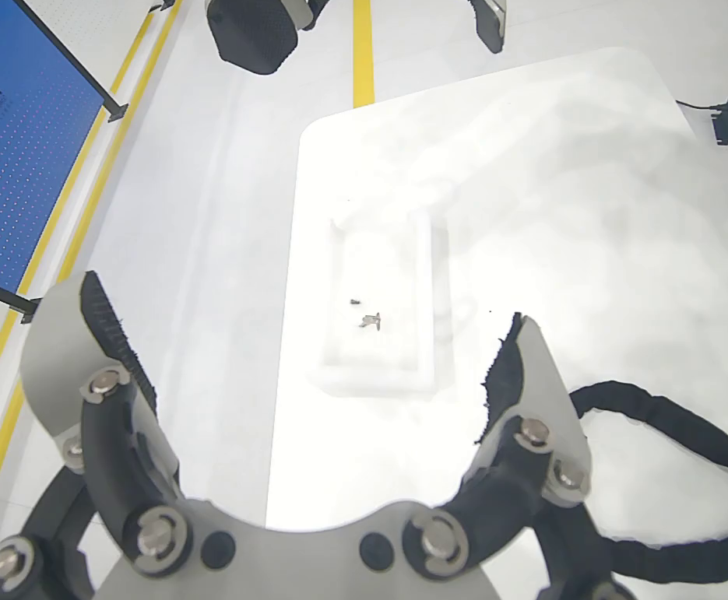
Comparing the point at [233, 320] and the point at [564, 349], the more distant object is the point at [233, 320].
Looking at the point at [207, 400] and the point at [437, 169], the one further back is the point at [207, 400].
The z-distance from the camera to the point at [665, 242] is 49.6 cm.
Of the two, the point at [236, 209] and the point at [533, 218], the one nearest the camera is the point at [533, 218].
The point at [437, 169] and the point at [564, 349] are 33.0 cm apart.
